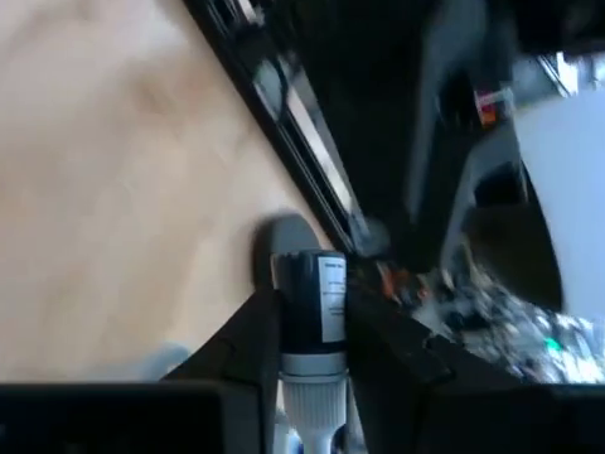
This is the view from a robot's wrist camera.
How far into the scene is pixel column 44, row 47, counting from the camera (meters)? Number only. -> 0.245
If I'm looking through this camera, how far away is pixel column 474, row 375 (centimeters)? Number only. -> 6.2
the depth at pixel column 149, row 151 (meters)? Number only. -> 0.313
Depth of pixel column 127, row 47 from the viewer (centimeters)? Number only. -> 31.8
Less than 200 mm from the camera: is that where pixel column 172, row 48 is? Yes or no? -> No
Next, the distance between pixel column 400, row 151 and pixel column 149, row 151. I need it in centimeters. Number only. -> 24.7
